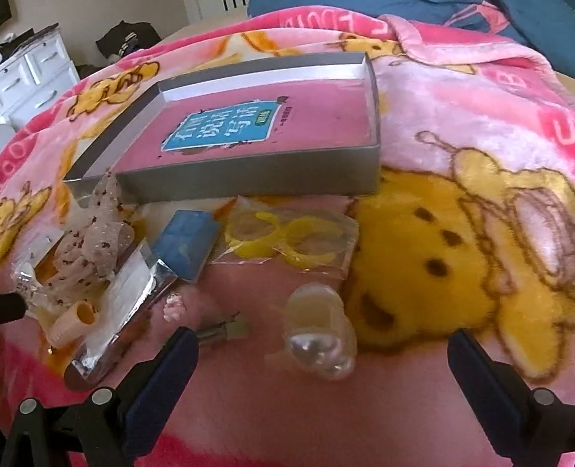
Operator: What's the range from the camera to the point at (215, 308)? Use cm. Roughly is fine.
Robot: It's 15 cm away.
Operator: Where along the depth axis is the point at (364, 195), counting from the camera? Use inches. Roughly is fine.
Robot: It's about 8 in away.
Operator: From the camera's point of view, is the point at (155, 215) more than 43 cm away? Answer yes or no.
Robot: No
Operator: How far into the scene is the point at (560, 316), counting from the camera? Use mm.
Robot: Roughly 115 mm from the viewpoint.
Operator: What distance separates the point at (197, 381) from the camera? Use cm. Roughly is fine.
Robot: The camera is 14 cm from the point at (197, 381).
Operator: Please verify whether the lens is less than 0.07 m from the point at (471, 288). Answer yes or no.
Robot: No
